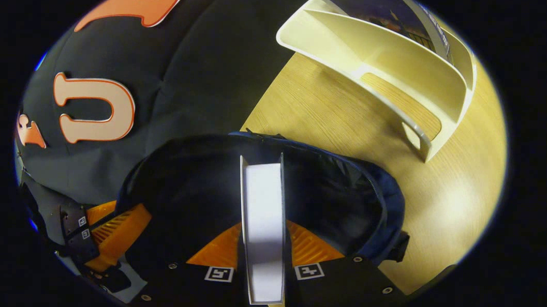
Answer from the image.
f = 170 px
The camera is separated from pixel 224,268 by 6.5 cm.
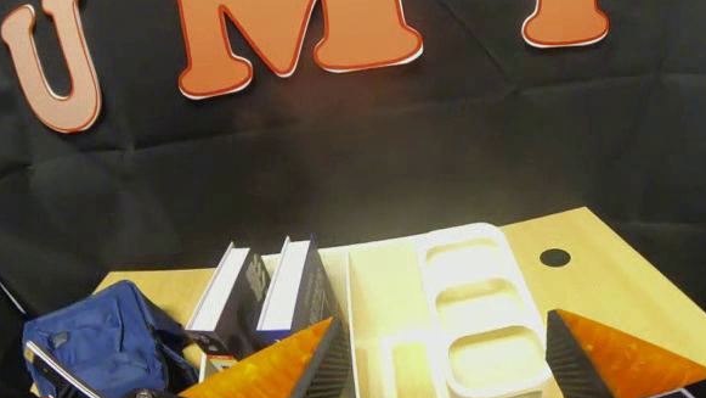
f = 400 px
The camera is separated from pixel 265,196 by 67.6 cm.
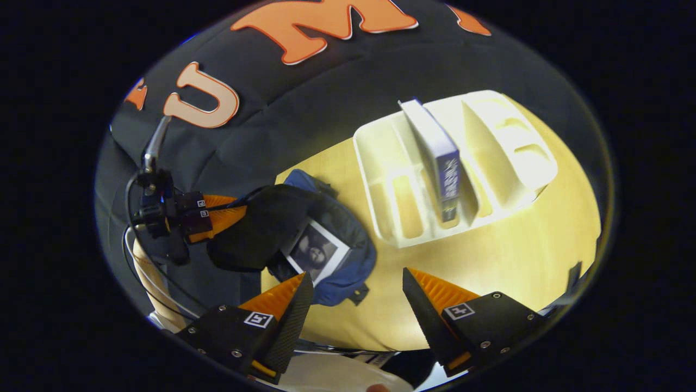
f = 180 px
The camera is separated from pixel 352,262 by 35.0 cm.
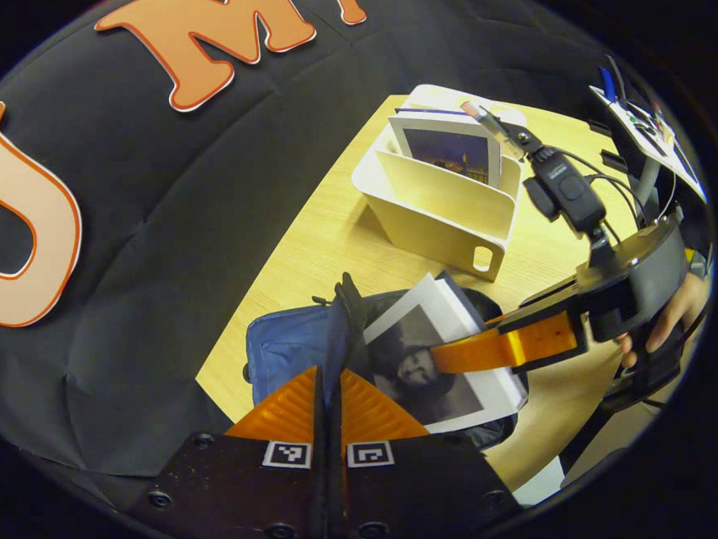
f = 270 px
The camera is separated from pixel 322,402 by 10.1 cm.
